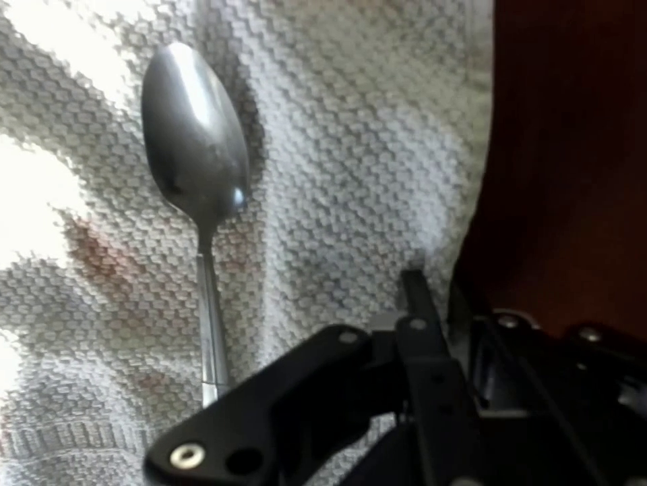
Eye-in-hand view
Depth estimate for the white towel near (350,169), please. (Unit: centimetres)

~16 centimetres

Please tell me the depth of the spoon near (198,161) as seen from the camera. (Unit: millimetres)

~159 millimetres

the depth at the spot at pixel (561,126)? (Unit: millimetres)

~148 millimetres

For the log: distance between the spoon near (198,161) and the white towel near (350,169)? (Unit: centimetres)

~5 centimetres

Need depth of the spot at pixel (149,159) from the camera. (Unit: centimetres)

~16 centimetres

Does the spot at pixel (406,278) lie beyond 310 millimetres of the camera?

No

